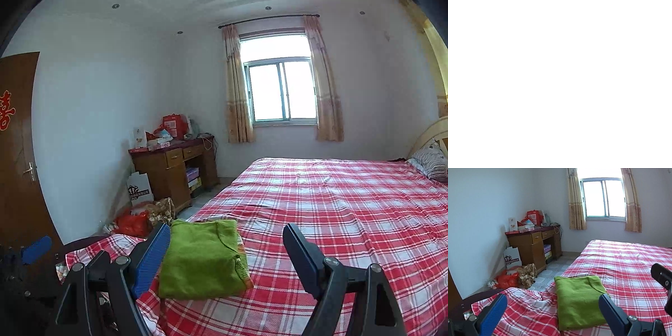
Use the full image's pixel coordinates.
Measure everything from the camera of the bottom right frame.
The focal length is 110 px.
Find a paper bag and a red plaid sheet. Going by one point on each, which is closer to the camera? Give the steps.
Paper bag: at (511, 257), depth ≈ 184.5 cm
Red plaid sheet: at (627, 277), depth ≈ 52.6 cm
Comparison: 52.6 < 184.5
Answer: red plaid sheet
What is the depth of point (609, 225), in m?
2.025
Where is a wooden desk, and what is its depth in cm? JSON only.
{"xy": [533, 248], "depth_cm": 173.7}
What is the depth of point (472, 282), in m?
1.330
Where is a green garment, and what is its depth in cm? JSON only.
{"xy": [579, 302], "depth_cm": 35.4}
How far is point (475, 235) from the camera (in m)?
1.314
